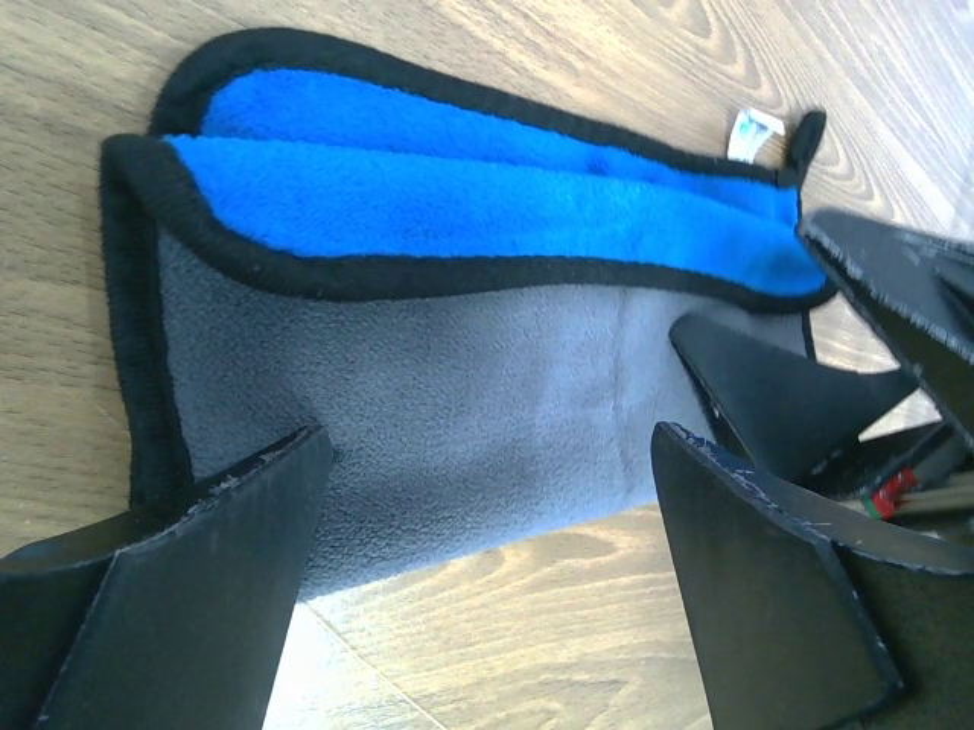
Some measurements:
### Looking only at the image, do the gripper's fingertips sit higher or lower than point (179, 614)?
Higher

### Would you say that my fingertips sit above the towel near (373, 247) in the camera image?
No

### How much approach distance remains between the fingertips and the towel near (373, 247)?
33 mm

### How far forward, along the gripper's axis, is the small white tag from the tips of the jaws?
165 mm

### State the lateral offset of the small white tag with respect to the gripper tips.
Right: 121 mm

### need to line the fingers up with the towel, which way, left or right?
Left

